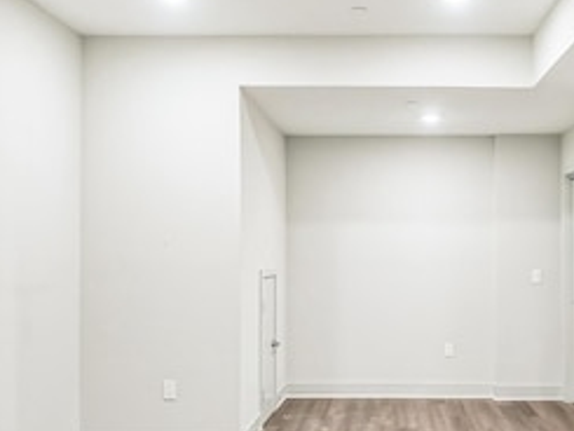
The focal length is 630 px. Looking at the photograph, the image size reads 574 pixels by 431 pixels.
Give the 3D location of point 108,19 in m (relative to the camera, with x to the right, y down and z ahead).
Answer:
(-1.04, -1.19, 4.15)

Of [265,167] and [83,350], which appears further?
[265,167]

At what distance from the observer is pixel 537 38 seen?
3.85 meters

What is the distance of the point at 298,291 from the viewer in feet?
19.8

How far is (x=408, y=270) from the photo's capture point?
587 cm

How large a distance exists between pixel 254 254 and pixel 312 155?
1677mm

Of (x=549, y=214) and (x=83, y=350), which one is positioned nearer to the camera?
(x=83, y=350)

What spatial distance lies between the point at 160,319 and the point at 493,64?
277cm

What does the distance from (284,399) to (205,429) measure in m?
1.68

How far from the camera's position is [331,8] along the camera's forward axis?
371 centimetres

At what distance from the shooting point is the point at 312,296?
6014mm

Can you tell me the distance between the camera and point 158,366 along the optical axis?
4.31m

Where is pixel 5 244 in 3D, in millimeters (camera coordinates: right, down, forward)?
(-1459, 170, 3660)

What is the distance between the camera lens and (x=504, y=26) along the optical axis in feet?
12.6

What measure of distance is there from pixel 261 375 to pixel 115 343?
112 centimetres

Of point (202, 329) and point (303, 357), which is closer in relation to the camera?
point (202, 329)

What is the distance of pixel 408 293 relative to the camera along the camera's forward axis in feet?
19.2

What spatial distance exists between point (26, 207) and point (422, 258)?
343cm

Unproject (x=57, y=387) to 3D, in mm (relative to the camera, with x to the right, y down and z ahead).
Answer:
(-1375, 1081, 4135)

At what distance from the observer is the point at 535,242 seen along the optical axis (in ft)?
18.3

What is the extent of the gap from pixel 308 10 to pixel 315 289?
2952mm
